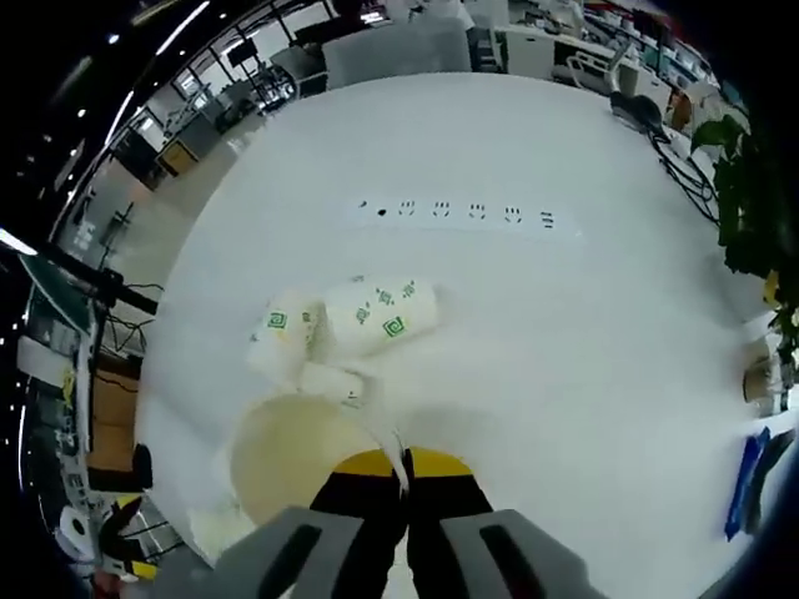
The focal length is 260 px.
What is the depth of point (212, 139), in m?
2.602
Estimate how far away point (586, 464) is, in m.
0.162
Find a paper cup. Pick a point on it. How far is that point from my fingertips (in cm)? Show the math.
Where the fingertips would meet: at (422, 425), depth: about 12.8 cm
Paper cup: at (372, 312), depth: about 19.5 cm
Forward = object depth - fingertip depth = 19.5 - 12.8 = 6.7 cm
Right of the fingertips: about -3.2 cm
Down from the fingertips: about -6.0 cm
Straight-line distance = sqrt(forward^2 + right^2 + down^2) = sqrt(6.7^2 + (-3.2)^2 + (-6.0)^2) = 9.5 cm
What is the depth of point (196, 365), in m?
0.299
